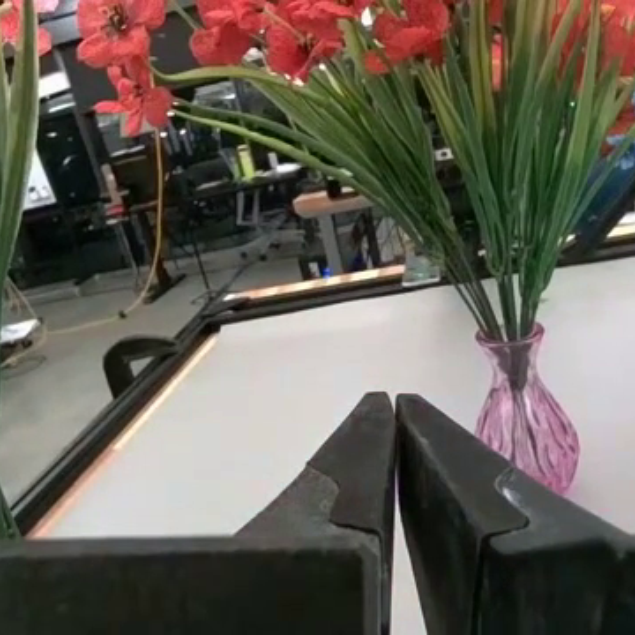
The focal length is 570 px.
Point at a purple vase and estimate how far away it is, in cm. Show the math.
Pixel: (528, 431)
Endpoints: (478, 420), (560, 407)
Apparent span = sqrt((560 - 478)**2 + (420 - 407)**2) = 83 px
Real span ~ 4.8 cm
Depth = focal length * real span / apparent span = 570 * 4.8 / 83 = 33.0 cm
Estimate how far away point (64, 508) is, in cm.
45.9
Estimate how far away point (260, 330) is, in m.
0.769
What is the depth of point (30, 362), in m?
3.709
